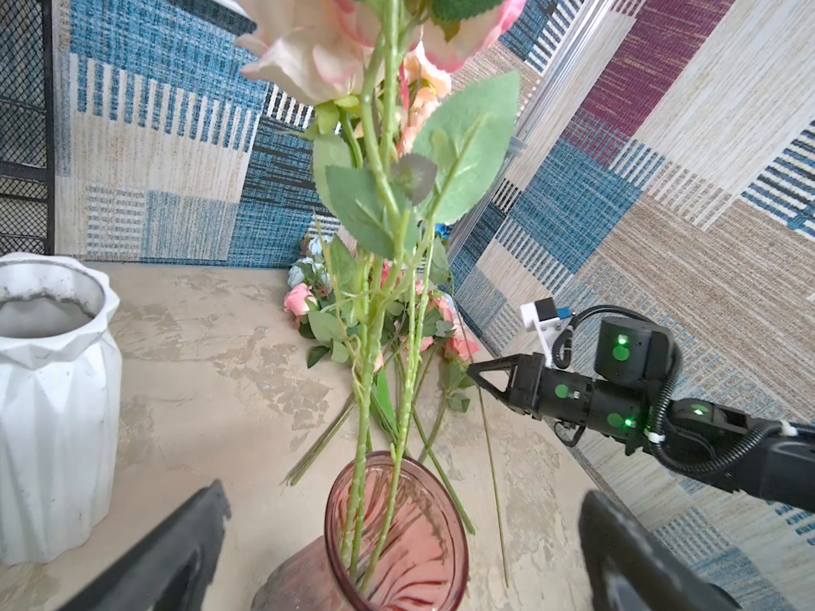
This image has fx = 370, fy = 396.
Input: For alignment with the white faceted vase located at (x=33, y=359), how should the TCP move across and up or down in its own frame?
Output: left 7.3 in; down 0.8 in
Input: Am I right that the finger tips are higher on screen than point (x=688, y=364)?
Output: no
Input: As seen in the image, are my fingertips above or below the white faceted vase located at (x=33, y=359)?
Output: below
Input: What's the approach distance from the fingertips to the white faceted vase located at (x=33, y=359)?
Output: ~3.7 in
